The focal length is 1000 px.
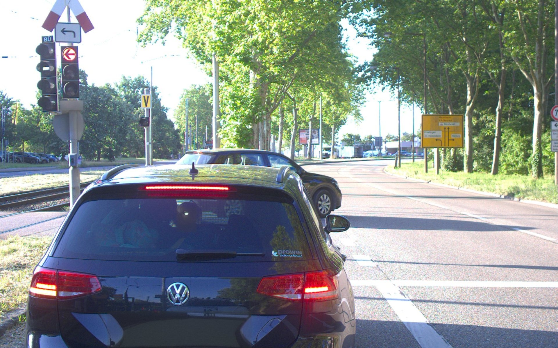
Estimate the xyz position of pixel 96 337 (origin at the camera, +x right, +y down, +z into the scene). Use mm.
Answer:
(-865, 798, 4779)

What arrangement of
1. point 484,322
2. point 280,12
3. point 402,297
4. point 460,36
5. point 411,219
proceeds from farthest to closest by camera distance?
point 460,36 → point 280,12 → point 411,219 → point 402,297 → point 484,322

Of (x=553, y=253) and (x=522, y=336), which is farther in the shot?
(x=553, y=253)

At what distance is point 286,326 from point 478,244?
513 inches

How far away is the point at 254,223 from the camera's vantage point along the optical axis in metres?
4.94

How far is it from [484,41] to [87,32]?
51.0 m

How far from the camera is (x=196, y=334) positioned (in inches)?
187

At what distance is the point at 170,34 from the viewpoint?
216ft

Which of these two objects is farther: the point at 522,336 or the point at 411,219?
the point at 411,219

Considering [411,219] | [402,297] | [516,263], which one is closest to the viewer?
[402,297]

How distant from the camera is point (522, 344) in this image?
8.17 meters

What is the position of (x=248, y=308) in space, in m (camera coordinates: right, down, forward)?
(-0.13, 0.65, 4.73)

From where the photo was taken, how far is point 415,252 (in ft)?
51.3

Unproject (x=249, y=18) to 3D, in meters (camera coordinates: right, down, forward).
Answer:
(-1.14, -6.16, 40.59)

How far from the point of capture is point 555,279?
1249 centimetres

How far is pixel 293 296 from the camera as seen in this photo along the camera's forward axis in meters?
4.84

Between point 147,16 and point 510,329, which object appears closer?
point 510,329

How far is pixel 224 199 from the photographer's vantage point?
16.7ft

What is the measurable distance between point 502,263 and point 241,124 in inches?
1072

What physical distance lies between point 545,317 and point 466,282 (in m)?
2.51

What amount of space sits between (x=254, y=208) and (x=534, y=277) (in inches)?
334

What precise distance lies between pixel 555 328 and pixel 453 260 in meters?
5.68

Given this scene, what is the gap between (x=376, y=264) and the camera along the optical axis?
45.1 feet
